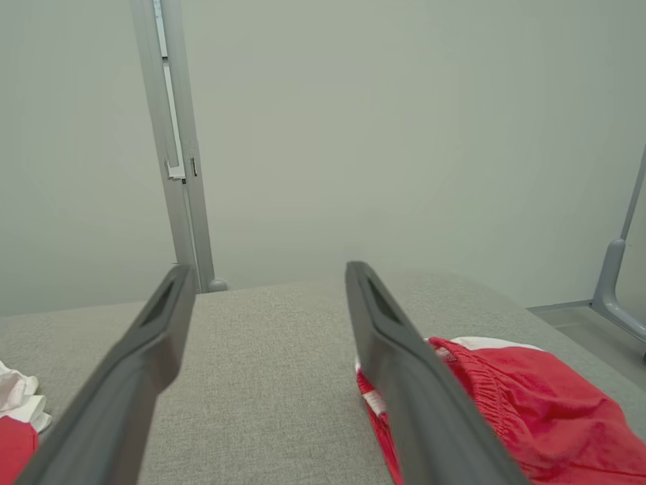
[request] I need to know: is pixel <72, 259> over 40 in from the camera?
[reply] no
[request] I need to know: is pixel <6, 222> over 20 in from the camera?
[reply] yes
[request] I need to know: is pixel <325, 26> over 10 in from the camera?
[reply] yes
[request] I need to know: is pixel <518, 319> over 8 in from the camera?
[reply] yes
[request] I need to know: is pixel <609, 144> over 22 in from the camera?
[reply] yes
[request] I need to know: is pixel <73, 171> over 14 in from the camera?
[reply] yes
